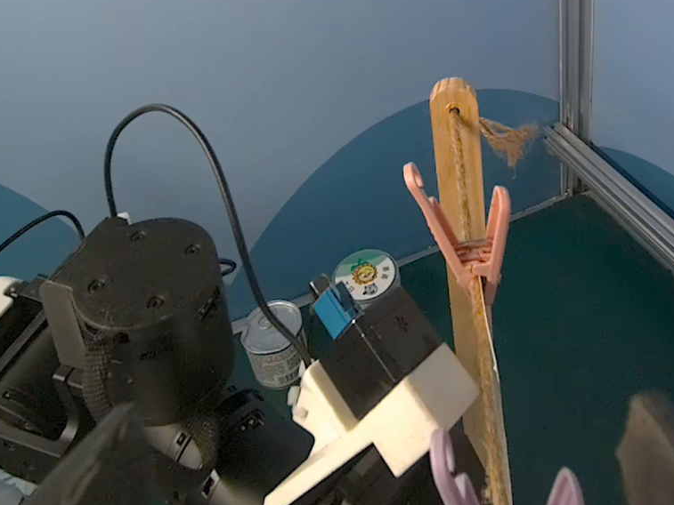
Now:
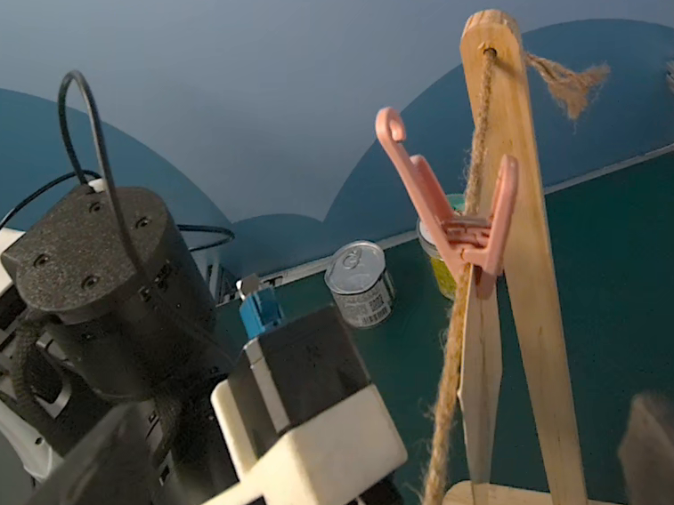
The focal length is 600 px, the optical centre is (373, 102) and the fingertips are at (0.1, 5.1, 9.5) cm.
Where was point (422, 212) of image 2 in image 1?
[439, 237]
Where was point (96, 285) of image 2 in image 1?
[161, 306]
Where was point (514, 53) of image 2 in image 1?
[473, 112]
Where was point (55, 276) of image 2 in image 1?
[115, 299]
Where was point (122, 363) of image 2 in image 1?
[156, 391]
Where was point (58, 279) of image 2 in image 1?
[120, 301]
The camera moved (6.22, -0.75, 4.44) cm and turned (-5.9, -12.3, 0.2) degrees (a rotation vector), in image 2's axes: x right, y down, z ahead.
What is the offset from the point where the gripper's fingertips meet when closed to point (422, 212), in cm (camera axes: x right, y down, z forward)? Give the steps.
Match in image 1: (439, 237)
Lens distortion: small
Corrected for the turn = (439, 237) rotated by (5.9, 12.3, -0.2) degrees = (573, 178)
Parallax in x = 573 − 422 = 151 px
Pixels from centre = 573 − 373 = 200 px
Depth = (focal length × move right − pixels from centre × move ahead) / parallax = (600 × 6.22 − 200 × 4.44) / 151 = (3732 − 888) / 151 = 2844 / 151 = 18.8 cm
Right of the camera ≈ 1.6 cm
Down from the camera ≈ 3.2 cm
From the fingertips = (right, down, depth) − fingertips = (1.6, 3.2, 18.8) − (0.1, 5.1, 9.5) = (1.5, -1.9, 9.3) cm
Would the fingertips close on that exact spot? no
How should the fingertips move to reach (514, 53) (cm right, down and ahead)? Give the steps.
Match in image 1: (473, 112)
Lens distortion: small
Corrected for the turn = (473, 112) rotated by (5.9, 12.3, -0.2) degrees = (613, 48)
Parallax in x = 613 − 514 = 99 px
Pixels from centre = 613 − 373 = 240 px
Depth = (focal length × move right − pixels from centre × move ahead) / parallax = (600 × 6.22 − 240 × 4.44) / 99 = (3732 − 1065.6) / 99 = 2666.4 / 99 = 26.9 cm
Right of the camera ≈ 6.3 cm
Down from the camera ≈ -2.0 cm
From the fingertips = (right, down, depth) − fingertips = (6.3, -2.0, 26.9) − (0.1, 5.1, 9.5) = (6.2, -7.1, 17.4) cm
Would the fingertips close on that exact spot? no
